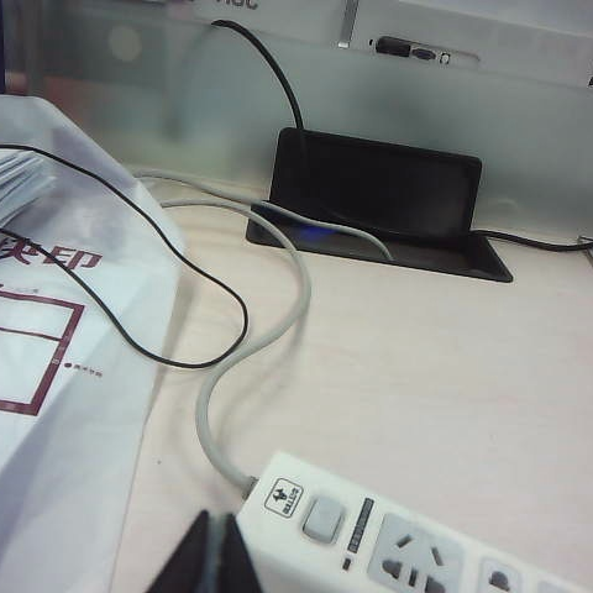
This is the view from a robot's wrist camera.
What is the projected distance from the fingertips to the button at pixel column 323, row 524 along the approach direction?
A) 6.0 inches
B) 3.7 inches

B) 3.7 inches

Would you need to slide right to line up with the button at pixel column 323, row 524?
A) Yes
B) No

A) Yes

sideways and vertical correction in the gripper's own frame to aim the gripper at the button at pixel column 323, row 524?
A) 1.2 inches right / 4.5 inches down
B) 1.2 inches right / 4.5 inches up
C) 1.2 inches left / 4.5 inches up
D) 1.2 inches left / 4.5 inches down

A) 1.2 inches right / 4.5 inches down

